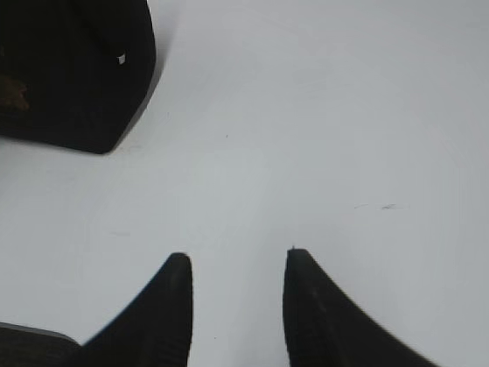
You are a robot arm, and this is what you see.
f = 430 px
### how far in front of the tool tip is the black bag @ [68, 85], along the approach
~30.1 centimeters

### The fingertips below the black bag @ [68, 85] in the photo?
Yes

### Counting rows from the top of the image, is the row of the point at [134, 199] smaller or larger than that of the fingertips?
Smaller

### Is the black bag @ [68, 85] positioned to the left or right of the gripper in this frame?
Left

